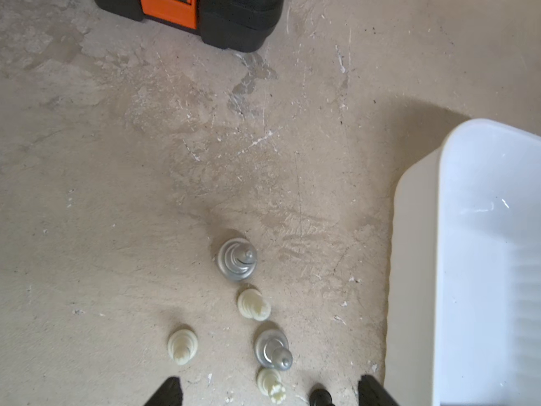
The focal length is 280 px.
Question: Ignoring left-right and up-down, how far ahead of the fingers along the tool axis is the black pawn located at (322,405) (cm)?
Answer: 6.5 centimetres.

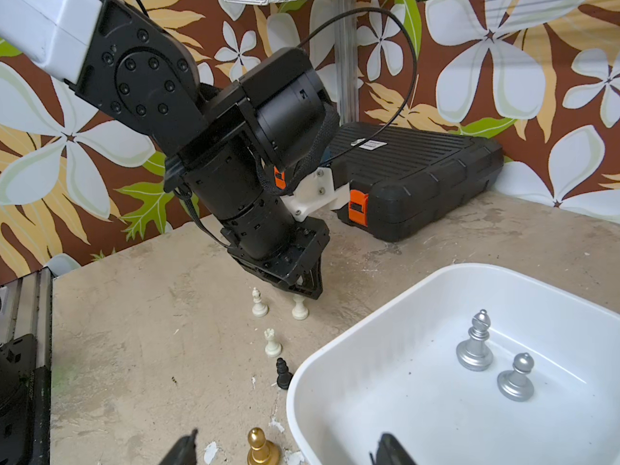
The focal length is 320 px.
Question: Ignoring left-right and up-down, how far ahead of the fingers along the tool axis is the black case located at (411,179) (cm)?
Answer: 40.4 centimetres.

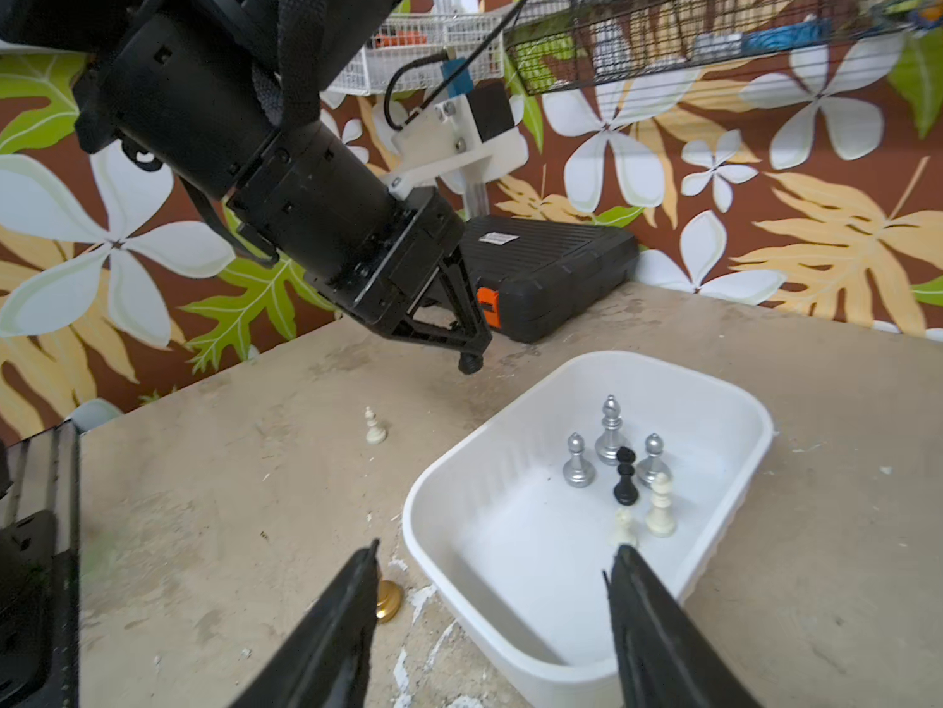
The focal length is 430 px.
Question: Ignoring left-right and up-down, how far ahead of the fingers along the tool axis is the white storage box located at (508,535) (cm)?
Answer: 15.6 centimetres.

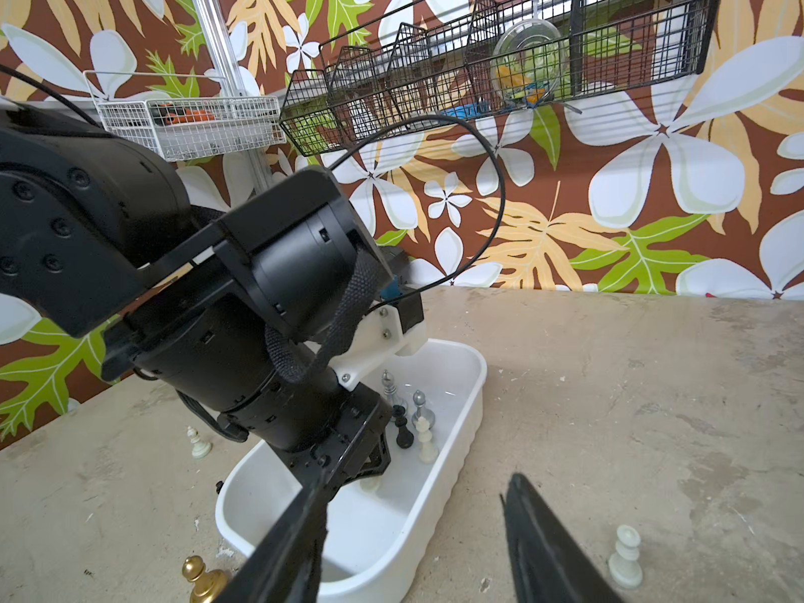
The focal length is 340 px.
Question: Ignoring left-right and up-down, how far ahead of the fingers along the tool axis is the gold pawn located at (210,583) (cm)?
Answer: 7.6 centimetres.

